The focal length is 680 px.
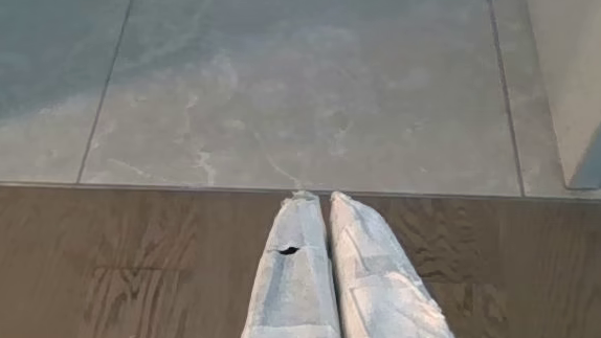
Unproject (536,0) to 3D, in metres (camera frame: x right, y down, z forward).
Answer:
(0.383, -0.271, 1.175)

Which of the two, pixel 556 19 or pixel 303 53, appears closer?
pixel 556 19

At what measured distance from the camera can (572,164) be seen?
36.85 inches

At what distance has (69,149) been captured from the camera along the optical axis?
3.348 ft

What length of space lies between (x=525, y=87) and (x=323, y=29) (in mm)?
342

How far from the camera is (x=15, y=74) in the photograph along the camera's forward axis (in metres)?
1.14

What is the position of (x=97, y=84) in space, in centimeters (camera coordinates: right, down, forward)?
(-33.1, -13.6, 111.7)

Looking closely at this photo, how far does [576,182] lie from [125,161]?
24.93 inches

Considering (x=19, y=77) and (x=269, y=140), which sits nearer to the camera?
(x=269, y=140)

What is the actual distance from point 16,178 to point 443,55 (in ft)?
2.27

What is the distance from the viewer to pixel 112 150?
3.335 feet

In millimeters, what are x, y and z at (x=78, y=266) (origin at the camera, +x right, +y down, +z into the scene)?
(-295, 129, 879)

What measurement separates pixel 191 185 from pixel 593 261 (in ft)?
1.78

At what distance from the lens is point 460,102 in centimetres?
107.0

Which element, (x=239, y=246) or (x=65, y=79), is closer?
(x=239, y=246)

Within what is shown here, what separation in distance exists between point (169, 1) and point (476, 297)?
767 millimetres

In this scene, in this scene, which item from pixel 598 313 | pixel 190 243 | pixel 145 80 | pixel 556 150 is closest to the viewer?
pixel 598 313

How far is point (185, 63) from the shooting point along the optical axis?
1.14 m

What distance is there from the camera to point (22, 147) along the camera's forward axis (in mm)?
1025

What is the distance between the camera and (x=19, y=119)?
3.490ft

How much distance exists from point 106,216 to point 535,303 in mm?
574

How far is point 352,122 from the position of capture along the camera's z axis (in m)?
1.05

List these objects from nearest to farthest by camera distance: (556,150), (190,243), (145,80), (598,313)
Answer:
(598,313), (190,243), (556,150), (145,80)
